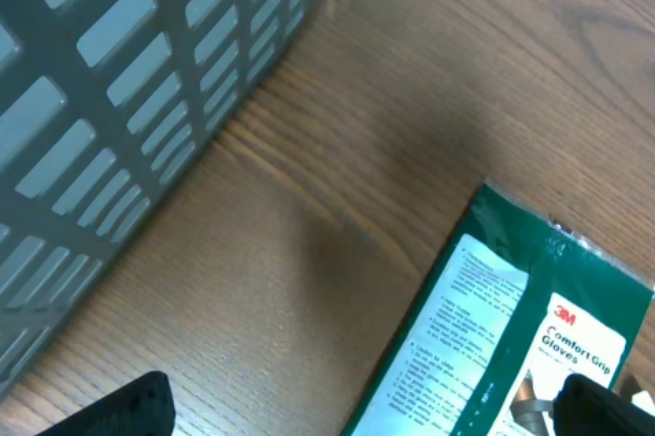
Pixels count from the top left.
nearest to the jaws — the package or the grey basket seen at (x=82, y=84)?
grey basket
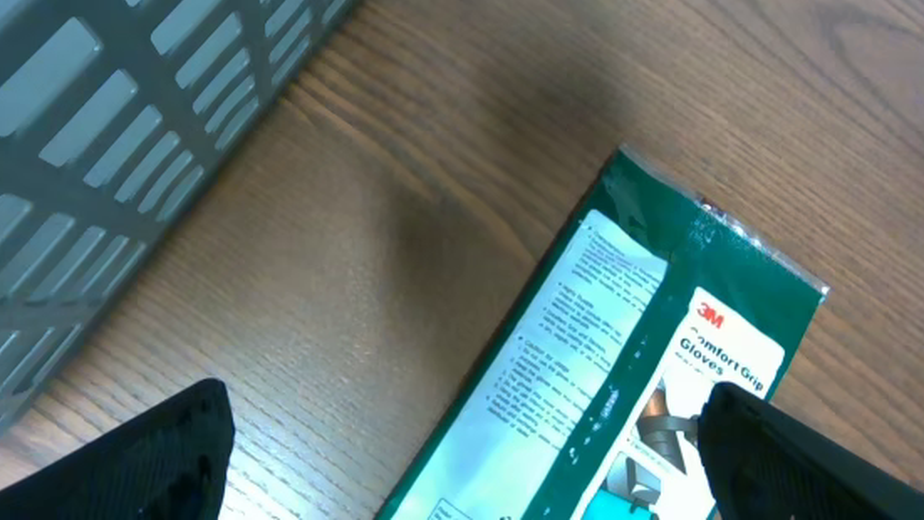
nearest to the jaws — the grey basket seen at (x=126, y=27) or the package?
grey basket
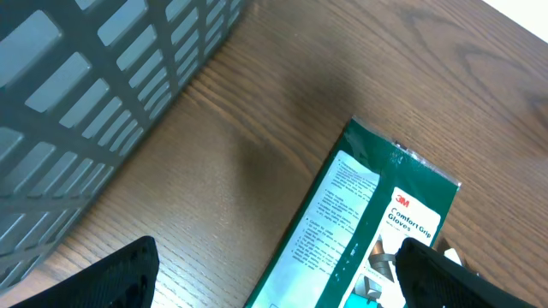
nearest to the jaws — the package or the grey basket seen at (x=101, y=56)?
grey basket
